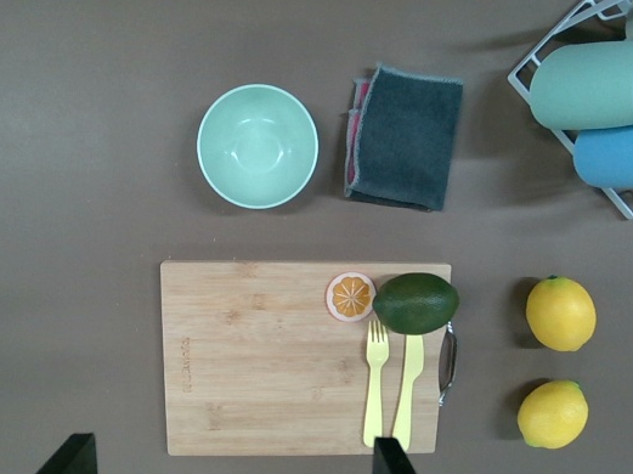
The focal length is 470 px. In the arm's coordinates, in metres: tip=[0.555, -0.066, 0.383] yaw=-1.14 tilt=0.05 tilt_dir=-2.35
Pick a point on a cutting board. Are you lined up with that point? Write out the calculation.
Cutting board: pixel (278, 355)
Where the gripper would land: (251, 275)
Error right in the picture: about 0.030 m
Error up in the picture: about -0.096 m
Picture right, in the arm's axes = (cos(yaw), sin(yaw)) = (cos(-1.14), sin(-1.14)) = (0.418, -0.909)
Picture up, in the arm's axes = (-sin(yaw), cos(yaw)) = (0.909, 0.418)
Move = error right * picture right + error up * picture up = 0.030 * (0.418, -0.909) + (-0.096) * (0.909, 0.418) = (-0.075, -0.067) m
New position = tip + move = (0.555, -0.066) + (-0.075, -0.067) = (0.480, -0.133) m
Distance to move = sqrt((-0.075)^2 + (-0.067)^2) = 0.101 m
Lined up (within 0.02 m)? 0.101 >= 0.02, so no
